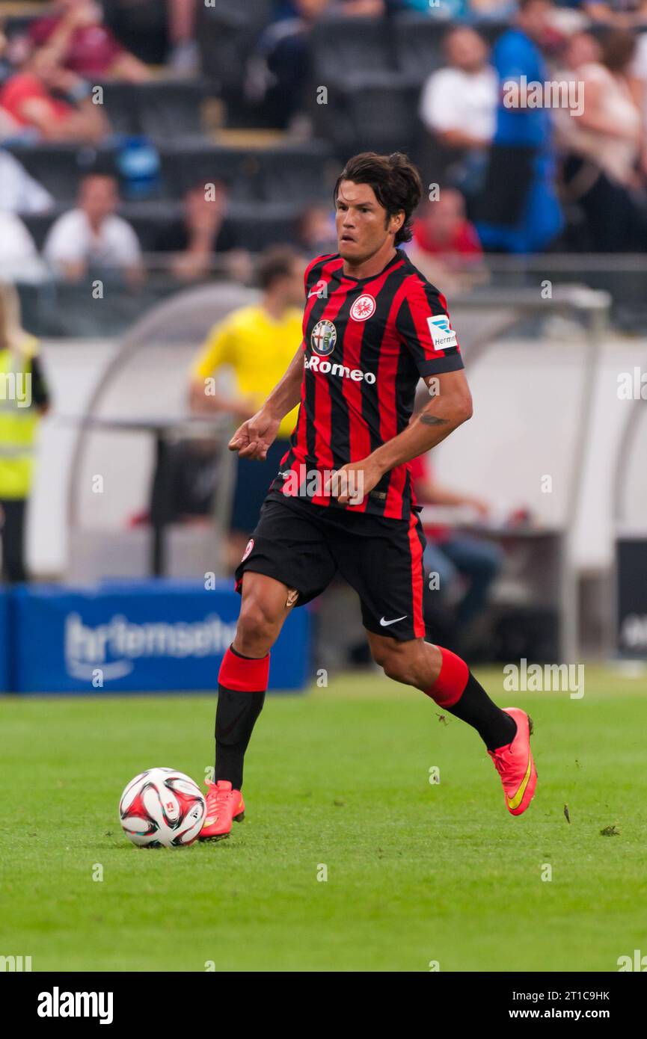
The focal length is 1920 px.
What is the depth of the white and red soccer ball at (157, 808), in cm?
650.0
